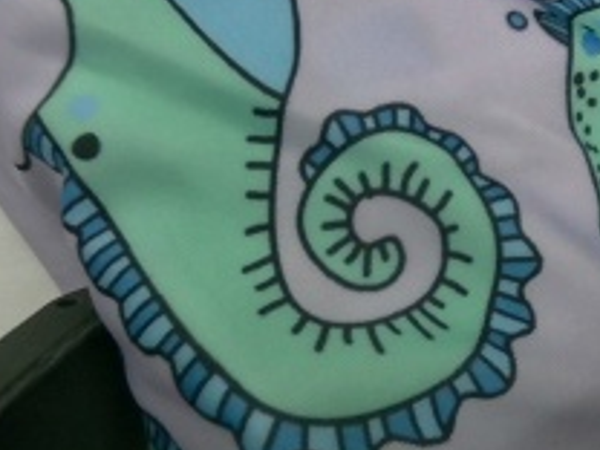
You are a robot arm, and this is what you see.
Please tell me the depth of the spot at (275, 425) as seen from the camera. Answer: 6.6 centimeters
Let me know the depth of the spot at (480, 295). Answer: 7.0 centimeters
What distance is the spot at (419, 90) from the camera at? Answer: 7.4 centimeters
Measure the spot at (480, 295) to the spot at (12, 113), straight line. Answer: 5.6 centimeters
Depth reading at the spot at (12, 113)? Answer: 7.5 centimeters
